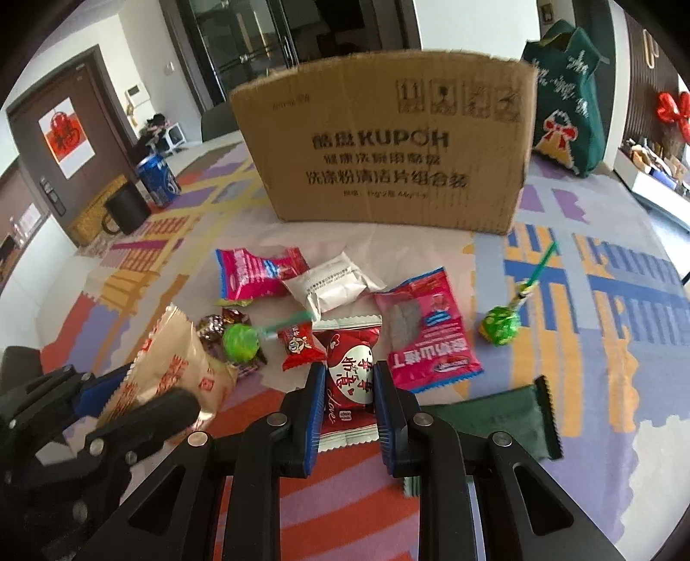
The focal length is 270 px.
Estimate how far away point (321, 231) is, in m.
0.248
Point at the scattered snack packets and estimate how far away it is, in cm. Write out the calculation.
Pixel: (345, 297)
Edges: (322, 263), (343, 305)
Span in the image = √((343 − 322)² + (305 − 263)²) = 47 px
Actual span ≈ 3.2 cm
Distance = focal length × actual span ÷ span in the image = 270 × 3.2 ÷ 47 = 18.4 cm
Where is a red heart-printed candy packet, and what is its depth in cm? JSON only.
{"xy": [349, 380], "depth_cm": 10.5}
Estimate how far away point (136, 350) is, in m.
0.207
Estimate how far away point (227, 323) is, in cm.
19.2
